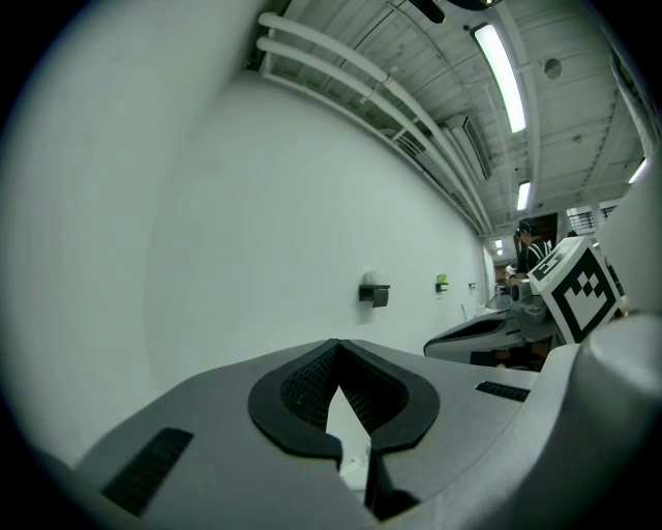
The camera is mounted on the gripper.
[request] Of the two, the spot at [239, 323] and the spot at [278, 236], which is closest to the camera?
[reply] The spot at [239, 323].
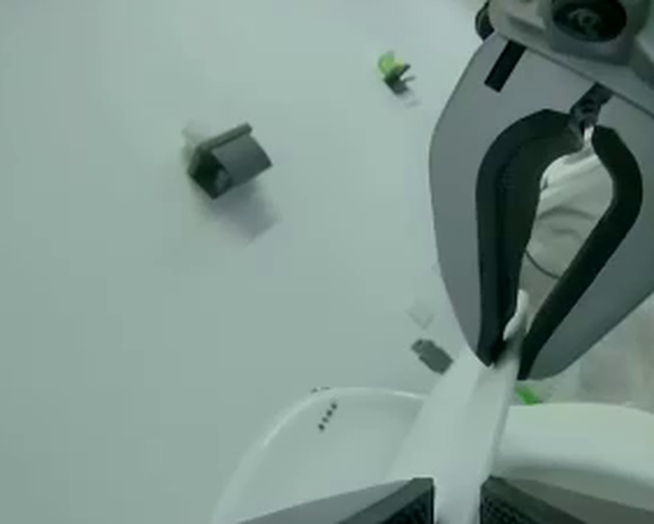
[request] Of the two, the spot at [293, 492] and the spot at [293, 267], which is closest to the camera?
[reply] The spot at [293, 492].
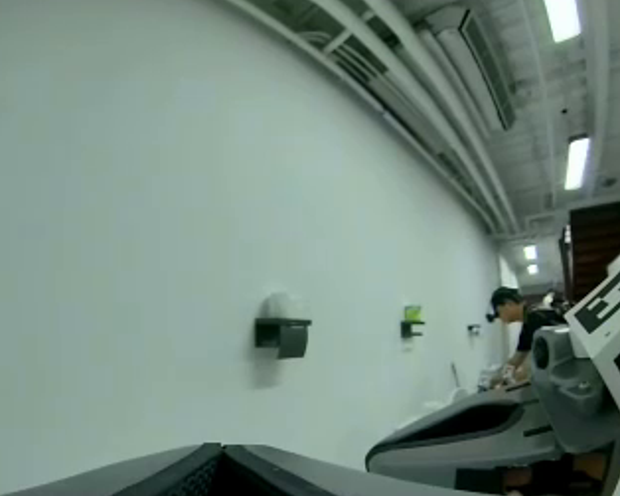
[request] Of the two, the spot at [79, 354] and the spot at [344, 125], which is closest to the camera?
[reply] The spot at [79, 354].
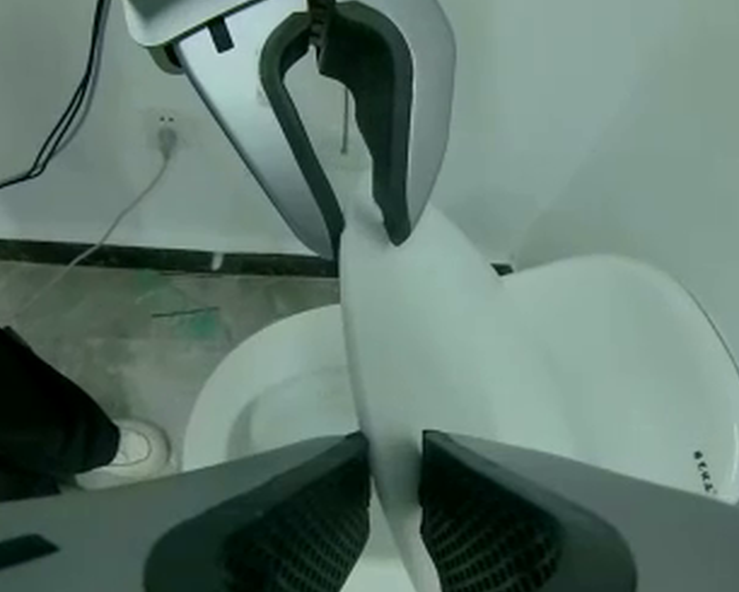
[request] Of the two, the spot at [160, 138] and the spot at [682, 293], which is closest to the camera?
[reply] The spot at [682, 293].
